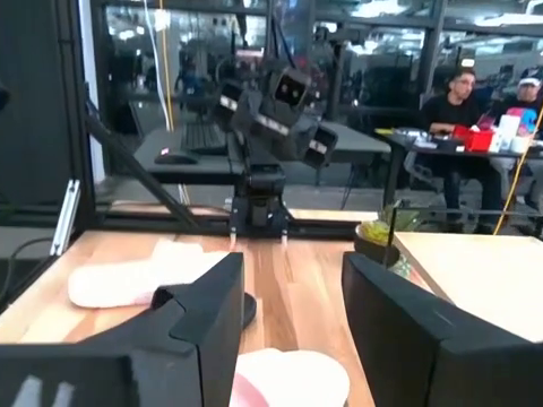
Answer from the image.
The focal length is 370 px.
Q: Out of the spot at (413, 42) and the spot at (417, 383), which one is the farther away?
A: spot at (413, 42)
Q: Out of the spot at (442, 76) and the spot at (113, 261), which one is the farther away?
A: spot at (442, 76)
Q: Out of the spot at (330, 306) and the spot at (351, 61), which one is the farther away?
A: spot at (351, 61)
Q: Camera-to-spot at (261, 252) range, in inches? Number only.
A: 28.2
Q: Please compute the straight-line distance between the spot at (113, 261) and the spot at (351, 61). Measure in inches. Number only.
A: 139.5
